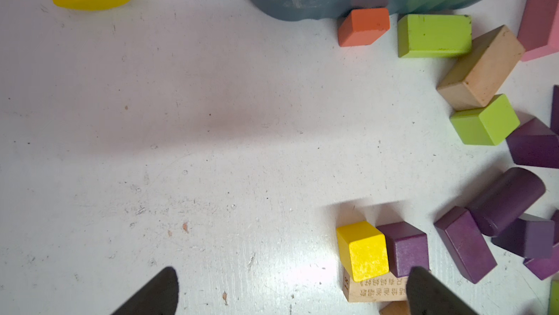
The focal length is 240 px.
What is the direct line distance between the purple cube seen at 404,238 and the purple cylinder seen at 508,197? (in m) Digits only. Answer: 0.101
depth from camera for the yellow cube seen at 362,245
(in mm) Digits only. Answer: 176
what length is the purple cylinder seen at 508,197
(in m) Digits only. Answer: 0.063
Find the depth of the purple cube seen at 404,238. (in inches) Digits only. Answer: 7.2
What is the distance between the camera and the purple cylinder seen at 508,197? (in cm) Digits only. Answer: 20.0
